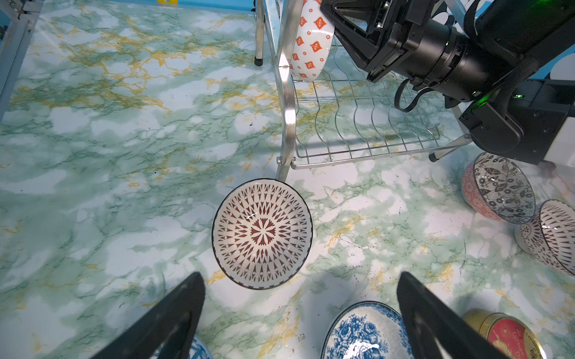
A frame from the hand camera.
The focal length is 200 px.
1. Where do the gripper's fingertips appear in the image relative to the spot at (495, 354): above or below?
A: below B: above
B: above
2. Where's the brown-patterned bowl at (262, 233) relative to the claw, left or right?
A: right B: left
B: left
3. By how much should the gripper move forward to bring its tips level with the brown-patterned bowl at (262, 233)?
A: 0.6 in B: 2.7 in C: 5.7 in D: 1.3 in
C: 5.7 in
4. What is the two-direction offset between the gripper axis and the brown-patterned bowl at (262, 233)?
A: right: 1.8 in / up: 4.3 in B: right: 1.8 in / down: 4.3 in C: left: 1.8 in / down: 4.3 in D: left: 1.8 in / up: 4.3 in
C: left: 1.8 in / down: 4.3 in
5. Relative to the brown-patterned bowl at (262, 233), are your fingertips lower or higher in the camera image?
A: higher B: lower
B: lower
